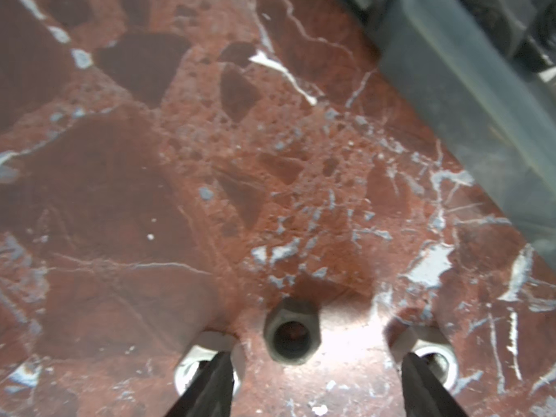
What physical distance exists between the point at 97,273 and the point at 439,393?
0.13 meters

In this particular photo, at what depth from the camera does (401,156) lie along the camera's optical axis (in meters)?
0.10

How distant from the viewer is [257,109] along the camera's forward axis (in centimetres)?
10.5

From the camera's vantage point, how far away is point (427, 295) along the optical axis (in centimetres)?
10.9

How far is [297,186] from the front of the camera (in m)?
0.11

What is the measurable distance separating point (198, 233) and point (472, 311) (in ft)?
0.39

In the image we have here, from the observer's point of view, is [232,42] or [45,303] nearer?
[232,42]

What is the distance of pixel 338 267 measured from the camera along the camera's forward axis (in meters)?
0.11

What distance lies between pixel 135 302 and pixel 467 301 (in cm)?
14.0

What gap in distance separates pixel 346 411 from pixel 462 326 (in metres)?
0.06

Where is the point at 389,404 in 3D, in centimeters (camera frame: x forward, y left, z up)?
(11.8, -5.1, -8.4)

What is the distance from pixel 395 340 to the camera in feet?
0.37

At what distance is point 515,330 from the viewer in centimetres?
10.7

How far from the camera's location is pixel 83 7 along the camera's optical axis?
0.348 feet

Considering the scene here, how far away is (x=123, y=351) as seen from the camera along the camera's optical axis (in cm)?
12.5

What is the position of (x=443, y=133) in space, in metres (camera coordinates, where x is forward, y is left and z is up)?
(0.090, -0.059, 0.025)

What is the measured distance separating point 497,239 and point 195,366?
0.430ft

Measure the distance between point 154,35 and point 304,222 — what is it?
8.2 cm

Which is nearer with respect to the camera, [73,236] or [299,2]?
[299,2]

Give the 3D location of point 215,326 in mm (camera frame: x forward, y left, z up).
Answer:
(120, 25, -46)
